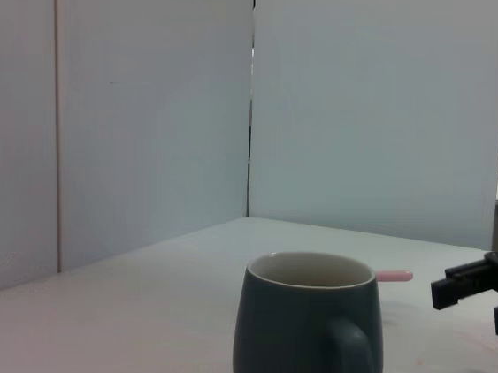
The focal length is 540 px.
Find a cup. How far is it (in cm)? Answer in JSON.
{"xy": [307, 338], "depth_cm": 28.7}
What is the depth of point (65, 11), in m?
0.571
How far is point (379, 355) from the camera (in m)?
0.312
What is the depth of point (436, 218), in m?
0.843
